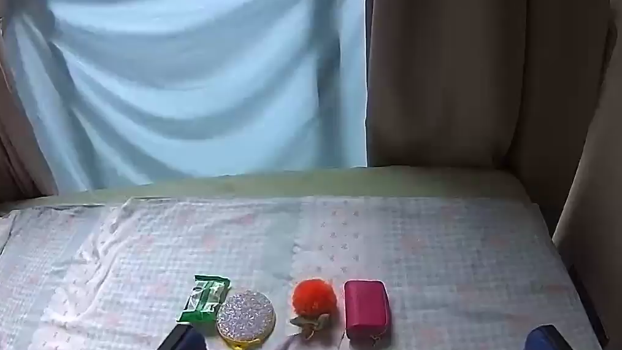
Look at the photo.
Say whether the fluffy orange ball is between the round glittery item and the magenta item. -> Yes, it is between them.
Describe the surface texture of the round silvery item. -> It has a sparkly, glittery surface.
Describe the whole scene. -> A few small, colourful items sit in a row near the front of a surface covered with a pale patterned cloth. Behind it hang a light blue cloth and dark brownish curtains. Dark gripper tips show at the bottom edge of the view.
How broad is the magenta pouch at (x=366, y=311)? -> approx. 7 cm
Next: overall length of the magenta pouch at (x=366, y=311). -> approx. 11 cm
